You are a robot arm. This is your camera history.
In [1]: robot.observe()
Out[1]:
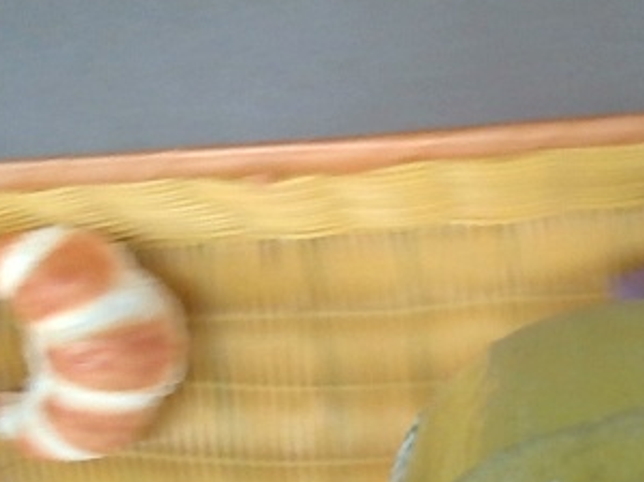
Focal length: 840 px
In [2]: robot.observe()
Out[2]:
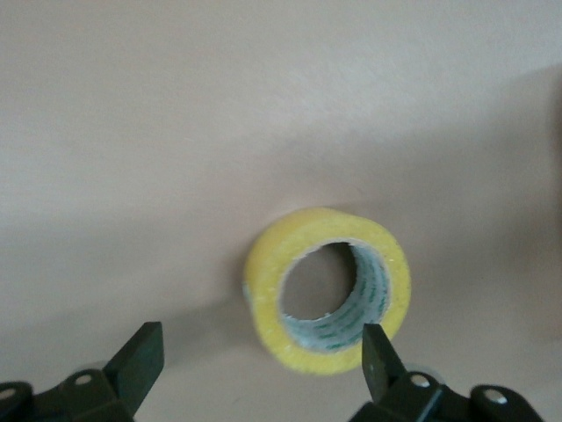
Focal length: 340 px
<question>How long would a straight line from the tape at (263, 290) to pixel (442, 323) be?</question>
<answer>18.3 centimetres</answer>
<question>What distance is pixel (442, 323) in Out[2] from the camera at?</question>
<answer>30.2 centimetres</answer>
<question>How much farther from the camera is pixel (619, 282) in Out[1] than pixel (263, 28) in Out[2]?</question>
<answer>10.2 centimetres</answer>
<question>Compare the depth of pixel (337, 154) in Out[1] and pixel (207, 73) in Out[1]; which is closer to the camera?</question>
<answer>pixel (337, 154) in Out[1]</answer>
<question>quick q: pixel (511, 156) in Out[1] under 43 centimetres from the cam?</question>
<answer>yes</answer>
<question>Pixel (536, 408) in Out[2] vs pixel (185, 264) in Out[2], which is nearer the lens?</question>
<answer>pixel (185, 264) in Out[2]</answer>
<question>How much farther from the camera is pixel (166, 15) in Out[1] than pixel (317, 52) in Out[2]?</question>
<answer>12.5 centimetres</answer>
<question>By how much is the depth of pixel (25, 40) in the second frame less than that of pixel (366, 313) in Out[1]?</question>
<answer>16.4 centimetres</answer>
